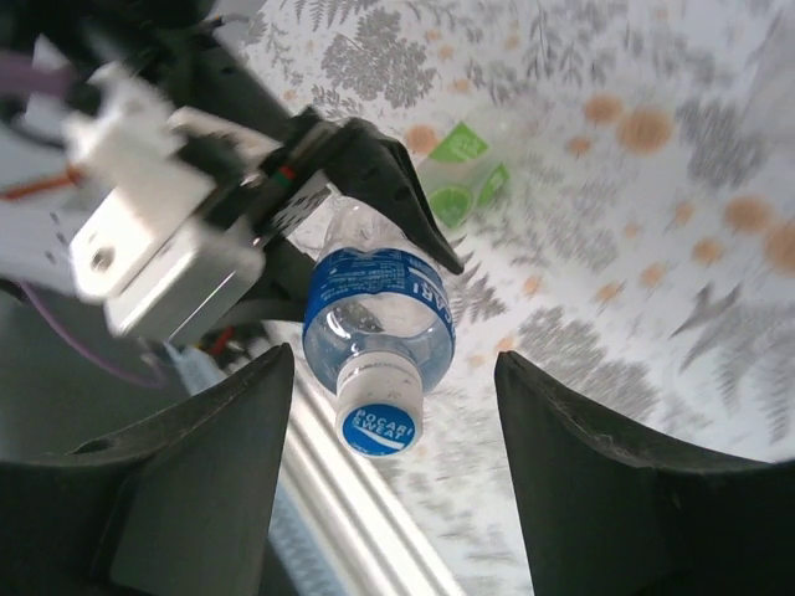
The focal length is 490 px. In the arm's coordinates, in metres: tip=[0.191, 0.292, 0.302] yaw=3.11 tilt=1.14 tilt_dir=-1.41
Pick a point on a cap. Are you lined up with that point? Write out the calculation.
Cap: pixel (378, 425)
Where the gripper would land if lowered straight down: (449, 371)
Gap right in the image ~ -0.011 m
Gap up in the image ~ -0.020 m
Image right, in the arm's axes = (cos(yaw), sin(yaw)) = (cos(3.11), sin(3.11)) = (-1.000, 0.032)
Image up, in the arm's axes = (-sin(yaw), cos(yaw)) = (-0.032, -1.000)
Move = gap right * image right + gap up * image up = -0.011 * (-1.000, 0.032) + (-0.020) * (-0.032, -1.000) = (0.012, 0.020) m
Goal = tip + move = (0.191, 0.292) + (0.012, 0.020) = (0.203, 0.312) m
Distance to move = sqrt(0.012**2 + 0.020**2) = 0.023 m
Lined up (within 0.02 m)? 0.023 >= 0.02, so no
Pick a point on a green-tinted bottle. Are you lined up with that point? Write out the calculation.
Green-tinted bottle: pixel (462, 168)
Where the gripper would land if lowered straight down: (449, 371)
Gap right in the image ~ -0.041 m (measured in the arm's xy plane; from this camera angle, the point appears right of the landing spot)
Gap up in the image ~ 0.184 m
Image right, in the arm's axes = (cos(yaw), sin(yaw)) = (cos(3.11), sin(3.11)) = (-1.000, 0.032)
Image up, in the arm's axes = (-sin(yaw), cos(yaw)) = (-0.032, -1.000)
Move = gap right * image right + gap up * image up = -0.041 * (-1.000, 0.032) + 0.184 * (-0.032, -1.000) = (0.035, -0.185) m
Goal = tip + move = (0.191, 0.292) + (0.035, -0.185) = (0.226, 0.107) m
Distance to move = sqrt(0.035**2 + (-0.185)**2) = 0.188 m
Lined up (within 0.02 m)? 0.188 >= 0.02, so no
